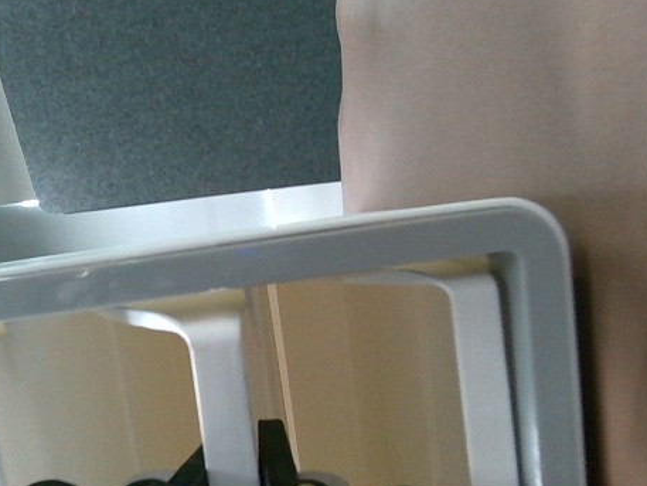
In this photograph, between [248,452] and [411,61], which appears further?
[411,61]

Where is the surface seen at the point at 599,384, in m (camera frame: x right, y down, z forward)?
(0.068, 0.035, 0.140)

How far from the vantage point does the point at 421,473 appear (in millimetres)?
170

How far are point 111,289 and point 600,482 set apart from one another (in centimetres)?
13.2

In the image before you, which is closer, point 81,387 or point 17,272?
point 17,272

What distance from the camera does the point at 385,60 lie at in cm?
31.9

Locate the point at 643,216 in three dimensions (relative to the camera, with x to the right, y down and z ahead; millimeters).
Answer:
(66, -5, 118)

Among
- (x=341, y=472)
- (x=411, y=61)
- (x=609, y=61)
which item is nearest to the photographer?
(x=609, y=61)

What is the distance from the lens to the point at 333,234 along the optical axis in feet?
0.42

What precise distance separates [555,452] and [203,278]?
0.325 ft

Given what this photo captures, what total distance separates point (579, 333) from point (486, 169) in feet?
0.23

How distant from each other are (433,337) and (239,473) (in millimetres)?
67

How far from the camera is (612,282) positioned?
130 millimetres

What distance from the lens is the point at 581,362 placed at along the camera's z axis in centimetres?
14.7

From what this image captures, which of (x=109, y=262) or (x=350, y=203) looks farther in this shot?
(x=350, y=203)

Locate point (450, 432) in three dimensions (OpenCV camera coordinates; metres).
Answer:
(0.037, 0.056, 0.163)

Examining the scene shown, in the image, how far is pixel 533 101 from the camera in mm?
158

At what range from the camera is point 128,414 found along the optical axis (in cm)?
16.9

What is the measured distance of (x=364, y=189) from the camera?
423 mm

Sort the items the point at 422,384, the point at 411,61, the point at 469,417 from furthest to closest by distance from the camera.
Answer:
the point at 411,61 > the point at 422,384 > the point at 469,417

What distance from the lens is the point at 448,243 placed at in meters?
0.13

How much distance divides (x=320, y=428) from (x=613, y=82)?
0.762 ft

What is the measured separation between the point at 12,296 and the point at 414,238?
3.78 inches
